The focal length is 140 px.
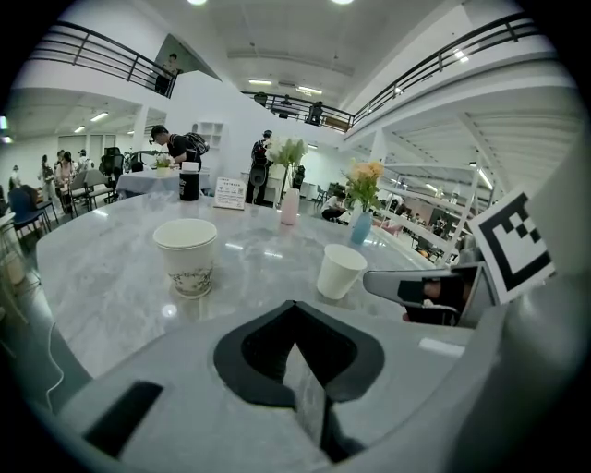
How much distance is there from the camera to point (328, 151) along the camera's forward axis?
4765 millimetres

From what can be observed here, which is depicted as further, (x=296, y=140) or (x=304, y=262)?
(x=296, y=140)

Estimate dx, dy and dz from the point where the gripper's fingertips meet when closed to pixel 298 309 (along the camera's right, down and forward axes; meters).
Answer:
(-0.006, 0.002, -0.016)

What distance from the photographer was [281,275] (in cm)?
24.6

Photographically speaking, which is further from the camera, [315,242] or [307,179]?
[307,179]

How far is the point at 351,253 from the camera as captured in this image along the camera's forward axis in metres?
0.23

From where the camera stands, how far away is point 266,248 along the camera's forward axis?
31.7 centimetres

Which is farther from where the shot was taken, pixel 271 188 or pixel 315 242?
pixel 271 188

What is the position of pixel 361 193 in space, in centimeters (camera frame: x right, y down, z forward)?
(21.8, -13.1, 42.9)

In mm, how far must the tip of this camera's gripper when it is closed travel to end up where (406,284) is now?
101

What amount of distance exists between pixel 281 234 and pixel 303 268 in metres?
0.16

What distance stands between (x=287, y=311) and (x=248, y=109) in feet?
13.88

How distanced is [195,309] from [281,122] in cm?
413.0

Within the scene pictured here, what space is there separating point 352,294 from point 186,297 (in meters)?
0.27

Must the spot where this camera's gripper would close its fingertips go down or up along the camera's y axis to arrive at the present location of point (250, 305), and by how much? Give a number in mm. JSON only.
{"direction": "down", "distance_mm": 46}

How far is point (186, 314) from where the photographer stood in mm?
131

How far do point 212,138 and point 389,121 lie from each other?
3.93m

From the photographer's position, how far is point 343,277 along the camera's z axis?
0.20m

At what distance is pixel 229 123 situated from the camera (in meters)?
2.71

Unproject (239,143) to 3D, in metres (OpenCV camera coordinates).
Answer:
(-1.358, -2.178, 2.936)

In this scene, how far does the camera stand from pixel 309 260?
0.32m

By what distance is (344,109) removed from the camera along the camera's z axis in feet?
13.48

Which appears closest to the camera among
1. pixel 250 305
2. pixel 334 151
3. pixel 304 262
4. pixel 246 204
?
pixel 250 305

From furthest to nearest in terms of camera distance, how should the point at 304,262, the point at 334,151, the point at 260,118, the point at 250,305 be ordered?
the point at 334,151 > the point at 260,118 > the point at 304,262 > the point at 250,305

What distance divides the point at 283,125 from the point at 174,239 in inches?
160.27

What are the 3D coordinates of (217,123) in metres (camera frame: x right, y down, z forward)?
(-1.901, -2.680, 2.627)

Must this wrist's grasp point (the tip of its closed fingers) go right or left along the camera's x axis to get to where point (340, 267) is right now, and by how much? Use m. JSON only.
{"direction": "right", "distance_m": 0.056}
